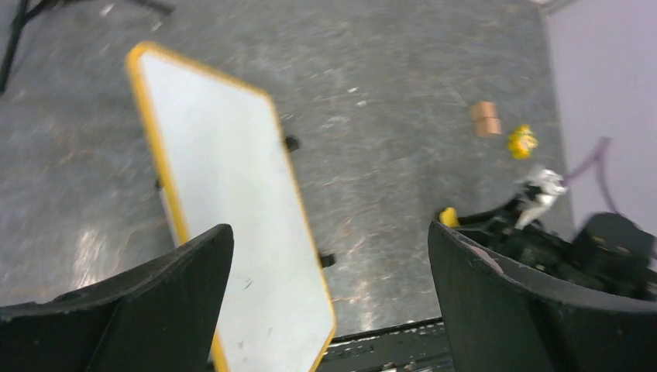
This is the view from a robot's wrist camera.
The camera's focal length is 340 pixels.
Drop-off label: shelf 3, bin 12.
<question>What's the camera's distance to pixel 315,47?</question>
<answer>484 mm</answer>
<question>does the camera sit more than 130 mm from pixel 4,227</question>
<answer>yes</answer>
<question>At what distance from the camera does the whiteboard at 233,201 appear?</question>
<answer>278 mm</answer>
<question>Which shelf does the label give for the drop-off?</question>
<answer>Shelf 3</answer>
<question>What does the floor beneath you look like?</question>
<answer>It is grey with scattered light specks.</answer>
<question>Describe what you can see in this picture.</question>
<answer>Two dark gripper fingers reach over a white board with a yellow-orange edge, which is above a grey, speckled floor with some blurry dark and yellow items off to the right.</answer>
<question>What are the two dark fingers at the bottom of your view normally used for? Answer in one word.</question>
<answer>Gripping</answer>
